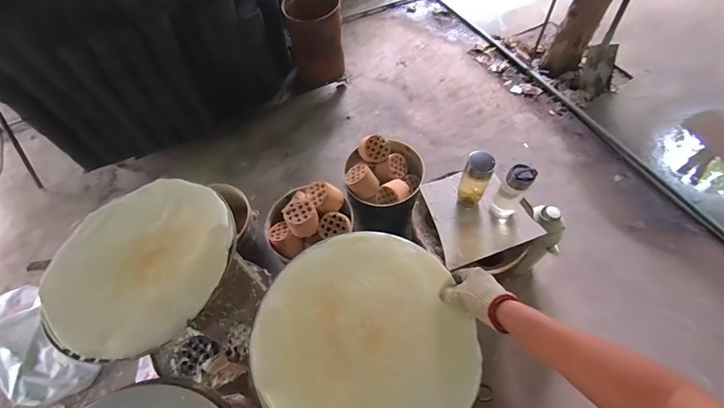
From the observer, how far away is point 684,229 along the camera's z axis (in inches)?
63.02

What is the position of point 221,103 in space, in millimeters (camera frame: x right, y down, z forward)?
(-747, -534, 1825)

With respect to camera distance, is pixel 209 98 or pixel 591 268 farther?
pixel 209 98

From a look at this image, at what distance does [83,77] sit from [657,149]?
2.79 metres

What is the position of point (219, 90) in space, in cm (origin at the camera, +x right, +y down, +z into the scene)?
(-74.2, -58.9, 177.7)

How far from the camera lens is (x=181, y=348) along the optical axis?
98.9 centimetres

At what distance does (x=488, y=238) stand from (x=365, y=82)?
5.268ft

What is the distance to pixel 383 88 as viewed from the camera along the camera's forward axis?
7.216 feet

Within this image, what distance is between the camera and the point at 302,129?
6.835 feet

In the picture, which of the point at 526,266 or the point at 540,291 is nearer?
the point at 526,266

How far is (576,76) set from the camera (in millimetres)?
2209

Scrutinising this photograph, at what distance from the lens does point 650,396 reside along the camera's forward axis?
34.8 centimetres

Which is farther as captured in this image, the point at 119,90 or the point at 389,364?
the point at 119,90

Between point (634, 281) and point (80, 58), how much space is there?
2.56 meters

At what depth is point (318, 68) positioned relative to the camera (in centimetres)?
201.8

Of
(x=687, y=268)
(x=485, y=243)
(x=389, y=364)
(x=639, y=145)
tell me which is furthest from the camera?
(x=639, y=145)

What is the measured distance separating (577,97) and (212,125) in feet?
7.07

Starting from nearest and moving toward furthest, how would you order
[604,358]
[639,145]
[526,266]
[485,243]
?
1. [604,358]
2. [485,243]
3. [526,266]
4. [639,145]

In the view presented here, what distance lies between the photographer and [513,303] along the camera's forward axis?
486mm

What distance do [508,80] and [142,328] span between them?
7.819 ft

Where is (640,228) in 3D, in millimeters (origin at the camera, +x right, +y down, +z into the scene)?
(1306, 116, 1605)

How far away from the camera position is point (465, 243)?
1033 mm

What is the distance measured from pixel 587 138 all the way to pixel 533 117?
1.006 feet
